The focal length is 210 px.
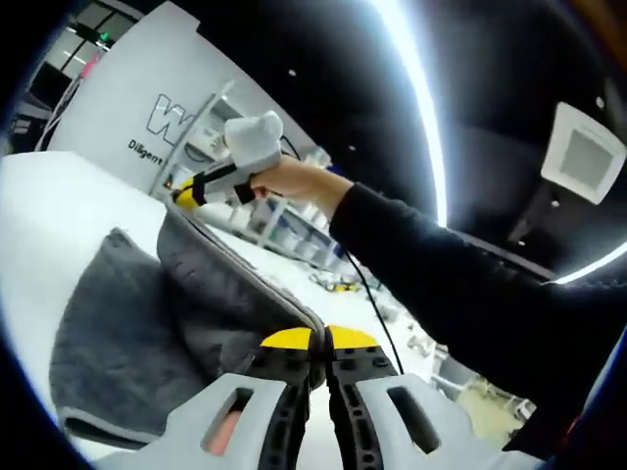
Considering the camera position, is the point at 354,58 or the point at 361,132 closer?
the point at 354,58

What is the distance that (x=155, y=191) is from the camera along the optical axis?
1.543 m

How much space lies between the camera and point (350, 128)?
2903 millimetres

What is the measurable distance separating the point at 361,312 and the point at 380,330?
18.3 centimetres

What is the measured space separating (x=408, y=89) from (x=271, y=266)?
7.623ft

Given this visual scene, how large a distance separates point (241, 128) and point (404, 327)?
1.175 meters

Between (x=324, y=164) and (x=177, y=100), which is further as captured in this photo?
(x=324, y=164)

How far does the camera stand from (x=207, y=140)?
72.58 inches

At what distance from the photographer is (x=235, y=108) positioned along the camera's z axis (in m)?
1.807

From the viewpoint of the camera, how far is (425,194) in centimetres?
368.7

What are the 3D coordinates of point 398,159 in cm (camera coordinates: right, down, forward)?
(134.8, -122.8, 310.2)

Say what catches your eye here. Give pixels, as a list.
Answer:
- dark grey towel (146, 313)
- black sleeve (441, 284)
- white table (39, 206)

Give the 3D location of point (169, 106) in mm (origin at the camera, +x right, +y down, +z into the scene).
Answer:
(-1759, -1522, 1662)

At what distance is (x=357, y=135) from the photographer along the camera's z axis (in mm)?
2991

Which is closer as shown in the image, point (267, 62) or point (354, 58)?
point (354, 58)

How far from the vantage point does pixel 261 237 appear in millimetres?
2624

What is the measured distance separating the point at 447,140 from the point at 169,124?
11.487 ft

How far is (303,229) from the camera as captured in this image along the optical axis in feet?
13.527
